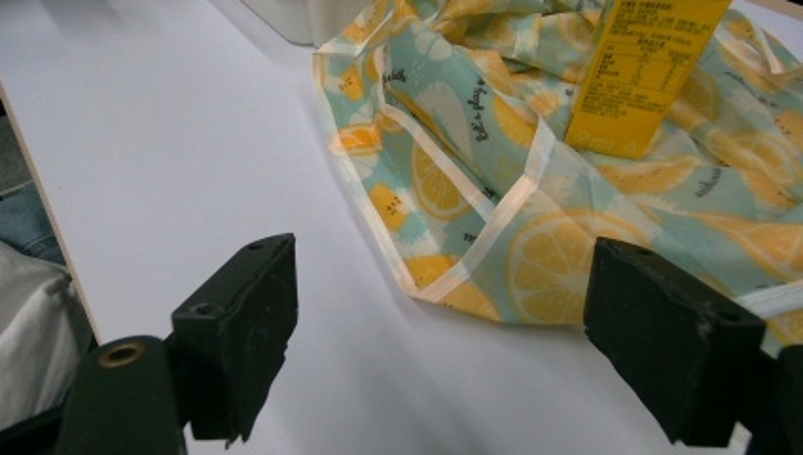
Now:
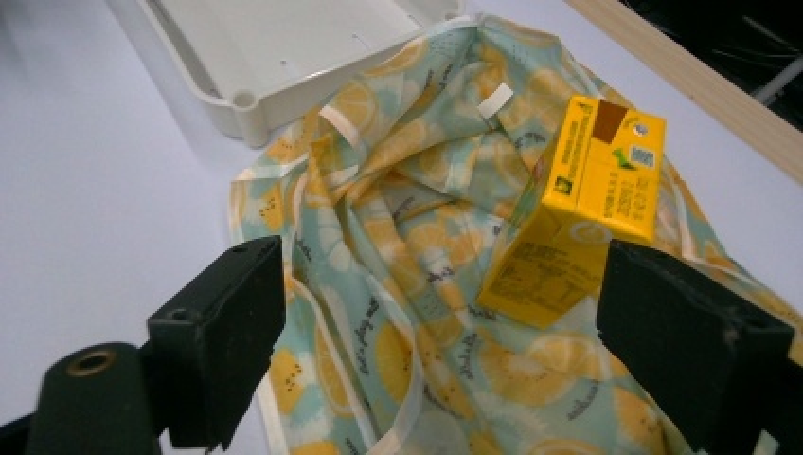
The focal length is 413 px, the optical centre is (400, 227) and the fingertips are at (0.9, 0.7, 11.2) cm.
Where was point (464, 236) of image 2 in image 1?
[539, 96]
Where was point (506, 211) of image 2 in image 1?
[575, 75]
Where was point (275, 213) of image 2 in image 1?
[353, 88]
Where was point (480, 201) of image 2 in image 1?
[549, 66]
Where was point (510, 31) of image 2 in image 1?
out of view
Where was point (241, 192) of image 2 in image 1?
[321, 66]
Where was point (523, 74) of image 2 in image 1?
out of view
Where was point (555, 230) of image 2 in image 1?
out of view
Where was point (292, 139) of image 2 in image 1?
[364, 21]
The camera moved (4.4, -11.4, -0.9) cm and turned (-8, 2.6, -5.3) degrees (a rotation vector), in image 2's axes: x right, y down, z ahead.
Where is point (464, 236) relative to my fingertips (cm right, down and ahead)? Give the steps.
Same point in image 1: (539, 96)
Lens distortion: small
Corrected for the turn = (539, 96) rotated by (8, -2.6, 5.3) degrees = (540, 45)
Shift in y = 45 - 236 = -191 px
Pixels from centre = 45 - 227 = -182 px
Depth = (focal length * move down - pixels from centre * move ahead) / shift = (413 * (-11.4) - (-182) * (-0.9)) / (-191) = (-4708.2 - 163.8) / (-191) = -4872 / (-191) = 25.5 cm
Right of the camera = (x - centre x) * depth / focal length = (464 - 400) * 25.5 / 413 = 4.0 cm
Down from the camera = (y - centre y) * depth / focal length = (236 - 227) * 25.5 / 413 = 0.6 cm
Offset = (right, down, depth) - fingertips = (4.0, 0.6, 25.5) - (0.9, 0.7, 11.2) = (3.1, -0.1, 14.3) cm
Between the fingers? no
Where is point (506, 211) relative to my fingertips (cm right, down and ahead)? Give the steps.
Same point in image 1: (575, 75)
Lens distortion: small
Corrected for the turn = (575, 75) rotated by (8, -2.6, 5.3) degrees = (580, 27)
Shift in y = 27 - 211 = -184 px
Pixels from centre = 27 - 227 = -200 px
Depth = (focal length * move down - pixels from centre * move ahead) / shift = (413 * (-11.4) - (-200) * (-0.9)) / (-184) = (-4708.2 - 180) / (-184) = -4888.2 / (-184) = 26.6 cm
Right of the camera = (x - centre x) * depth / focal length = (506 - 400) * 26.6 / 413 = 6.8 cm
Down from the camera = (y - centre y) * depth / focal length = (211 - 227) * 26.6 / 413 = -1.0 cm
Offset = (right, down, depth) - fingertips = (6.8, -1.0, 26.6) - (0.9, 0.7, 11.2) = (5.9, -1.7, 15.4) cm
Between the fingers? no
